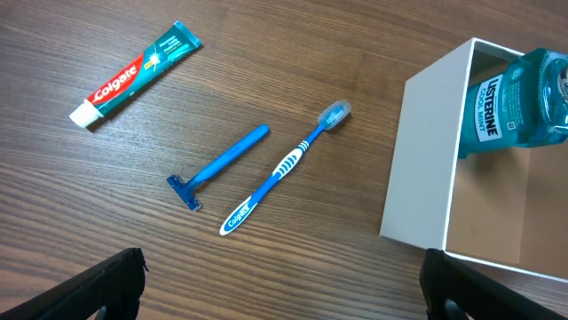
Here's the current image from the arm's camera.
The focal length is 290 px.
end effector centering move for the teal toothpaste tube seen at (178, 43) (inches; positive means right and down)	(-4.3, -2.0)
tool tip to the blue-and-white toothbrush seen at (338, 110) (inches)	9.2
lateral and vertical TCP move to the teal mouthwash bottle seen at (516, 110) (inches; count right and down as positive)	(6.7, -0.5)
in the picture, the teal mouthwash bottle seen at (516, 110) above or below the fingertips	above
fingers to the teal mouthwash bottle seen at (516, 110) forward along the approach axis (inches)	5.2
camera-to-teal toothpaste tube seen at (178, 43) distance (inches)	11.6
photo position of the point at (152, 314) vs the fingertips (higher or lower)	lower
